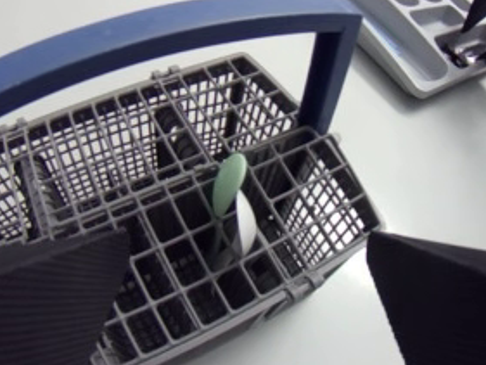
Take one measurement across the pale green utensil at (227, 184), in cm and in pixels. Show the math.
Actual span: about 3.0 cm
Opposite edges: (217, 217), (238, 153)
Span in pixels = sqrt((238 - 217)^2 + (217 - 153)^2) = 67 px
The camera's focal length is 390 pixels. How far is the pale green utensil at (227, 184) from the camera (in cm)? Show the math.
Distance = focal length * actual span / span in pixels = 390 * 3.0 / 67 = 17.5 cm
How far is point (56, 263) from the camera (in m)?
0.070
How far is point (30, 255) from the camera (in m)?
0.065
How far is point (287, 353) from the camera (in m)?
0.254
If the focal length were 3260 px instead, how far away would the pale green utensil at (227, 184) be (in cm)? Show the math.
Distance = focal length * actual span / span in pixels = 3260 * 3.0 / 67 = 146.0 cm
